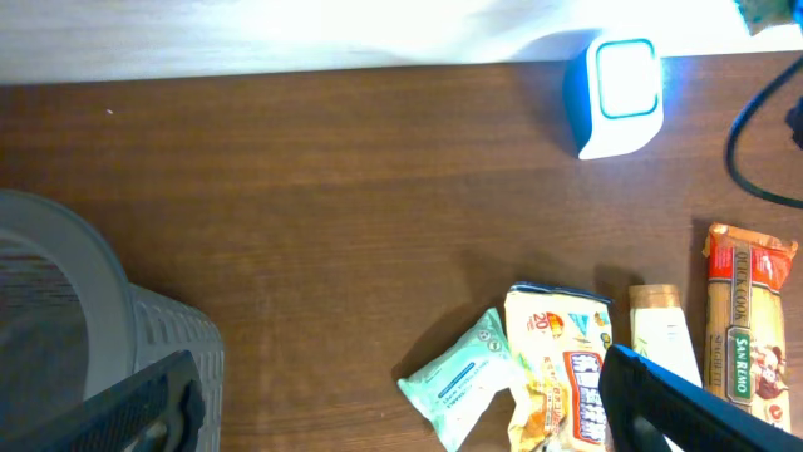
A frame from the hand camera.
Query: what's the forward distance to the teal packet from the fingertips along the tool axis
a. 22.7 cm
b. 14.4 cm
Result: a. 22.7 cm
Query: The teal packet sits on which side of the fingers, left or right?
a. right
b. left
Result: a. right
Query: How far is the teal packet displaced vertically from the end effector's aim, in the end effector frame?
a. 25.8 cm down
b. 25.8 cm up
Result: a. 25.8 cm down
